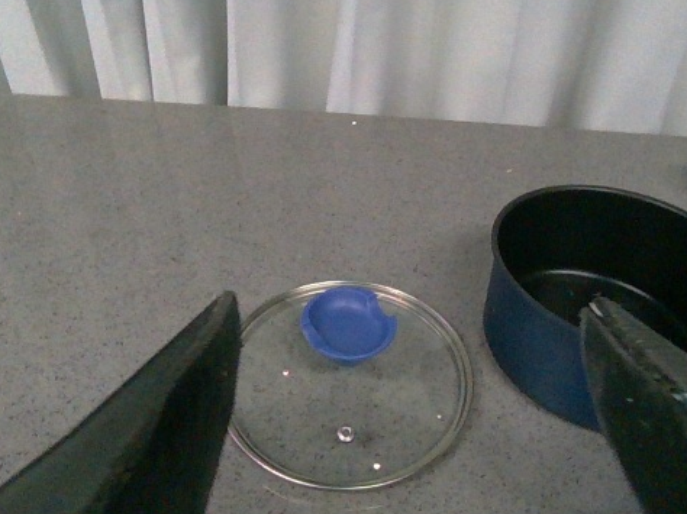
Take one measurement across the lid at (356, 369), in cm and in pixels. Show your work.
Physical size ≈ 12.3 cm
Endpoints: (341, 491), (368, 284)
Size in the image = √((368 − 341)² + (491 − 284)²) = 209 px
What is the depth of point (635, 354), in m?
0.082
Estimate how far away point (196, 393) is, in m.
0.079
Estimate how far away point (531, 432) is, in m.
0.356
